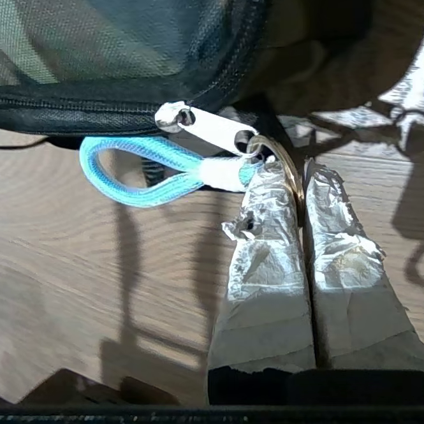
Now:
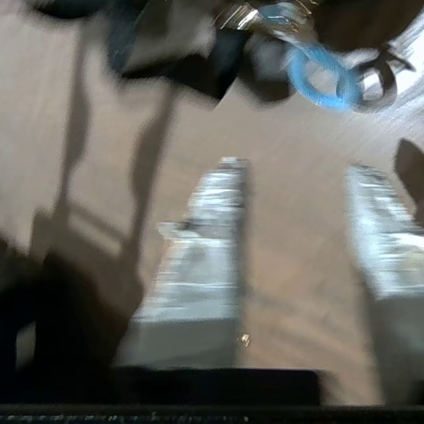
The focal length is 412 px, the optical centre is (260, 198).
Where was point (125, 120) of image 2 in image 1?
[178, 237]
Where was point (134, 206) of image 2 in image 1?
[202, 321]
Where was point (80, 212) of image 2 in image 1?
[147, 334]
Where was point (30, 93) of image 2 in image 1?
[75, 233]
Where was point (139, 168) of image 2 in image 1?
[201, 282]
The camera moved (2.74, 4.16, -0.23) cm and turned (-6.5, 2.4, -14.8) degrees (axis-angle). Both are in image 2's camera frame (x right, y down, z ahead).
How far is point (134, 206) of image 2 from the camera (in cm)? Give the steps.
Match in image 1: (202, 321)
Lens distortion: small
Without the rotation = (202, 321) rotated by (6.5, -2.4, 14.8) degrees = (163, 252)
Shift in y = 252 - 206 = 46 px
Pixels from centre = 252 - 198 = 54 px
Depth = (focal length * move down - pixels from centre * move ahead) / shift = (412 * 4.16 - 54 * (-0.23)) / 46 = (1713.92 - (-12.42)) / 46 = 1726.34 / 46 = 37.5 cm
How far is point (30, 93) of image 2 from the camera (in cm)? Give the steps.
Match in image 1: (75, 233)
Lens distortion: small
Without the rotation = (75, 233) rotated by (6.5, -2.4, 14.8) degrees = (57, 135)
Shift in y = 135 - 93 = 42 px
Pixels from centre = 135 - 198 = -63 px
Depth = (focal length * move down - pixels from centre * move ahead) / shift = (412 * 4.16 - (-63) * (-0.23)) / 42 = (1713.92 - 14.49) / 42 = 1699.43 / 42 = 40.5 cm
